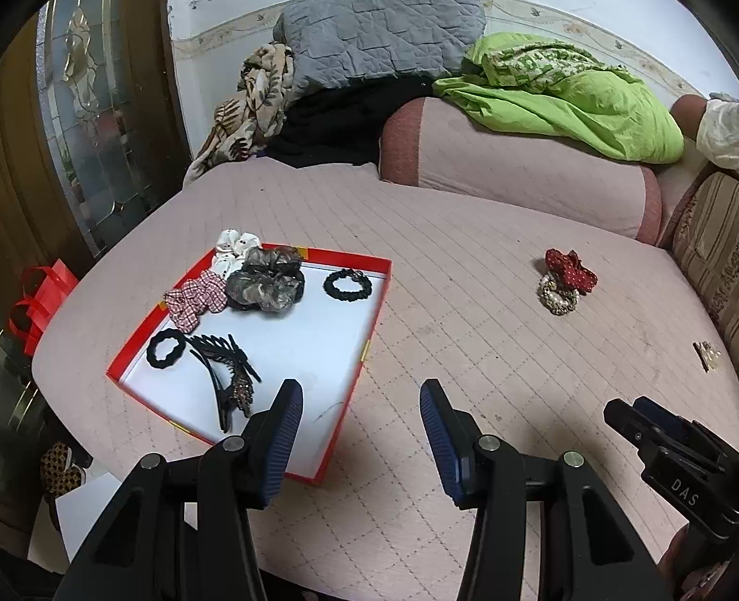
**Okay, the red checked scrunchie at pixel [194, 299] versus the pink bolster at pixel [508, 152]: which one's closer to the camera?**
the red checked scrunchie

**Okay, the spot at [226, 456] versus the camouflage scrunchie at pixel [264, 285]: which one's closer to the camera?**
the spot at [226, 456]

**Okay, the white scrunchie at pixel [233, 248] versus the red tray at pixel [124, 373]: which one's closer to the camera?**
the red tray

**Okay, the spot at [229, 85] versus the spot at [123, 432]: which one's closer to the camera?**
the spot at [123, 432]

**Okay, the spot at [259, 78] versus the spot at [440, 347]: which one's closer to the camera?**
the spot at [440, 347]

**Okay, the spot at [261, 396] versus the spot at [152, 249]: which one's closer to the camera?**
the spot at [261, 396]

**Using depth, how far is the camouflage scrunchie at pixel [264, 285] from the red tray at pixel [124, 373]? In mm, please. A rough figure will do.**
204 mm

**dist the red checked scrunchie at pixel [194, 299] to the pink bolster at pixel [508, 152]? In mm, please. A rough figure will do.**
668 mm

